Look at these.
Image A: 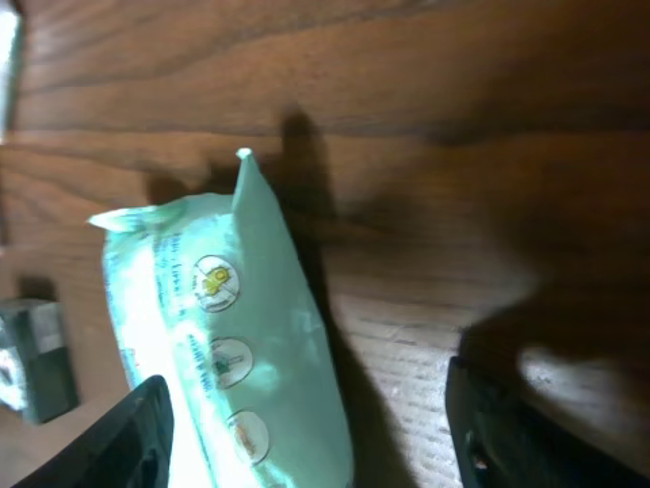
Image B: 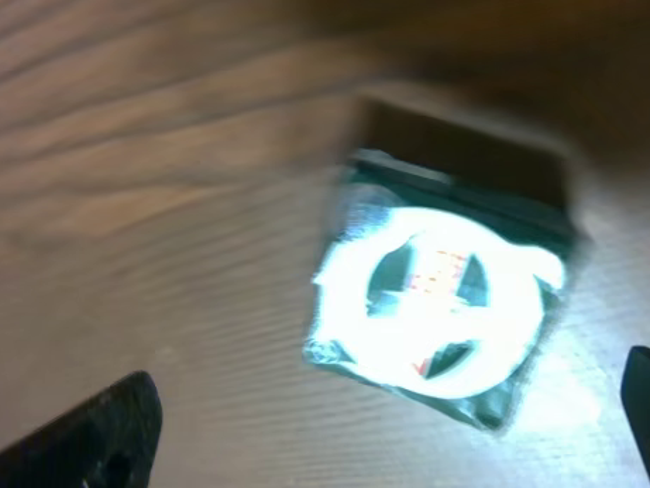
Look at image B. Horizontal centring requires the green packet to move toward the left.
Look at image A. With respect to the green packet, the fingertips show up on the right side of the frame.
